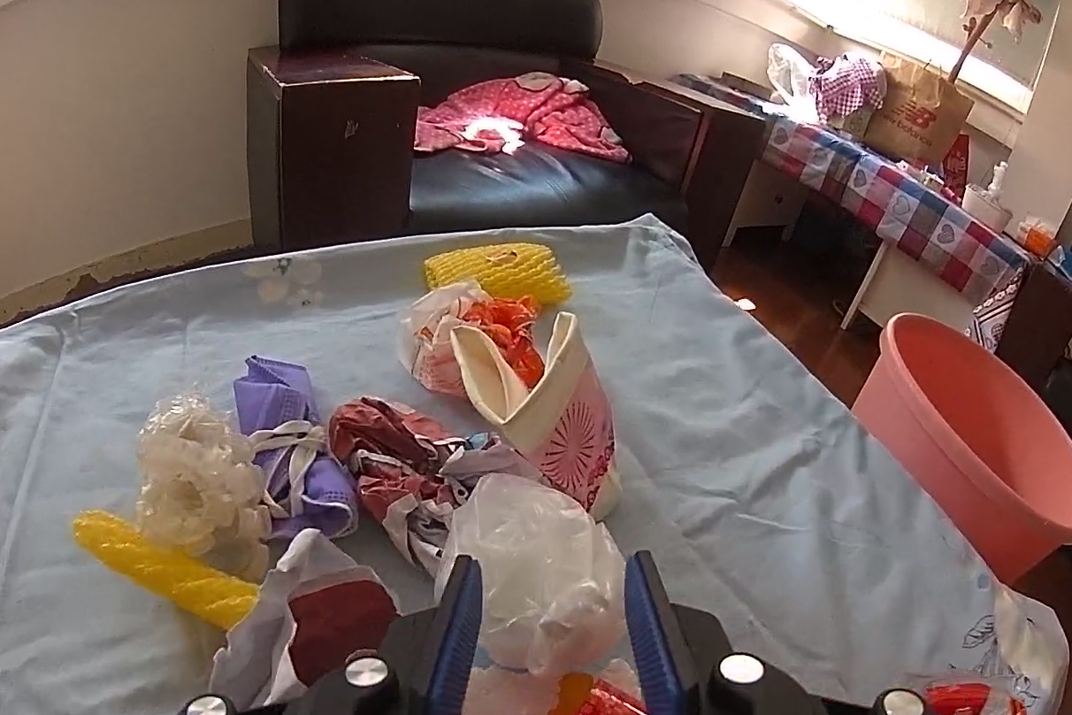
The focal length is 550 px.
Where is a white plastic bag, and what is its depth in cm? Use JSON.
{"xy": [552, 569], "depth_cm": 14.0}
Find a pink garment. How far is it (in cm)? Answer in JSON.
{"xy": [538, 106], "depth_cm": 101.3}
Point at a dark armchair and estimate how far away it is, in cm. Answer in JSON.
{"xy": [390, 26], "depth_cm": 87.2}
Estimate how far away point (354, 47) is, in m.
0.85
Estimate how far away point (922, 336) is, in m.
0.37
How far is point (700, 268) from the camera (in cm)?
38.5
